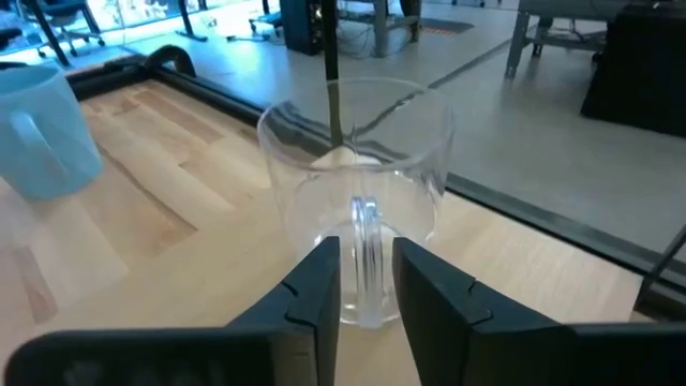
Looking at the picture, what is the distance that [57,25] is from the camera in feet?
11.750

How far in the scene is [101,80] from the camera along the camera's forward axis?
53.5 centimetres

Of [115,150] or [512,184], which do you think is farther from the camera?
[512,184]

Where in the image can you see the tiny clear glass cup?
(359, 161)

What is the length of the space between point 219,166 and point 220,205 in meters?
0.064

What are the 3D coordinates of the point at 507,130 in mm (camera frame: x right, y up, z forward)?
(992, 367, 2084)

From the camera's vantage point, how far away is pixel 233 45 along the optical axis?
148.87 inches

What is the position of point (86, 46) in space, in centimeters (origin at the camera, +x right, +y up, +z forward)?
(-281.4, 159.9, 382.0)

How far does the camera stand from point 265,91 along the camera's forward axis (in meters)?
2.751

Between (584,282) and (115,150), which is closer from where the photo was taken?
(584,282)

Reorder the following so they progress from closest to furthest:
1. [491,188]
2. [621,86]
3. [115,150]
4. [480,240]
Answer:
[480,240]
[115,150]
[491,188]
[621,86]

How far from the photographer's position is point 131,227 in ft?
0.933

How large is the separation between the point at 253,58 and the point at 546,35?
8.288ft

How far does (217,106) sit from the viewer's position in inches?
18.05

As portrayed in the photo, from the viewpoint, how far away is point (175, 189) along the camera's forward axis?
1.065 feet

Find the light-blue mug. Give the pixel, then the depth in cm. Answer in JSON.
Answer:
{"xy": [44, 128], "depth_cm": 28.7}

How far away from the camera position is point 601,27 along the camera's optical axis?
2.305m

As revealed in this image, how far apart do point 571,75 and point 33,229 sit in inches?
125.75

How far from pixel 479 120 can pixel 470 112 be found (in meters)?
0.130
